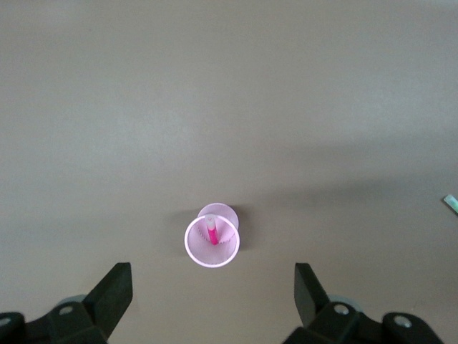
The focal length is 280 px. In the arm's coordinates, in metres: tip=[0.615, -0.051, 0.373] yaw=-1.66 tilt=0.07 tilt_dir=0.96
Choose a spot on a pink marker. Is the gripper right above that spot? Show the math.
Pink marker: at (209, 218)
Spot straight below the gripper: (239, 197)
Gap right in the image ~ -0.043 m
Gap up in the image ~ -0.020 m
Image right, in the arm's axes = (cos(yaw), sin(yaw)) = (cos(-1.66), sin(-1.66)) = (-0.089, -0.996)
Image up, in the arm's axes = (-sin(yaw), cos(yaw)) = (0.996, -0.089)
Move = gap right * image right + gap up * image up = -0.043 * (-0.089, -0.996) + (-0.020) * (0.996, -0.089) = (-0.016, 0.045) m
New position = tip + move = (0.615, -0.051) + (-0.016, 0.045) = (0.599, -0.006) m
Distance to move = sqrt((-0.016)**2 + 0.045**2) = 0.048 m
Lined up (within 0.02 m)? 0.048 >= 0.02, so no
